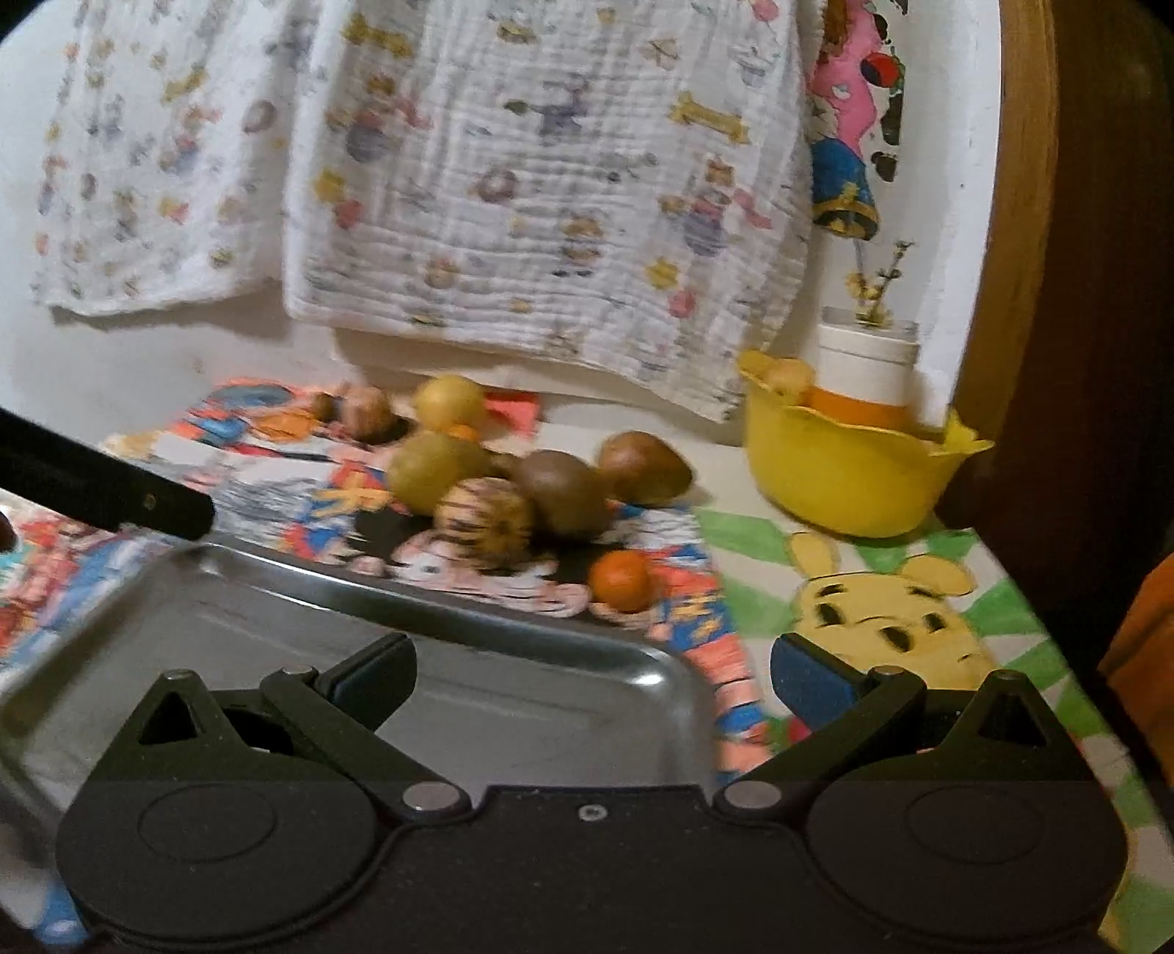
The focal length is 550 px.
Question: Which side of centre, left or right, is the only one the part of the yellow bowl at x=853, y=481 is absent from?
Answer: Left

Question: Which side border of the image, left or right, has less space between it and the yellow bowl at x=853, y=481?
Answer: Right

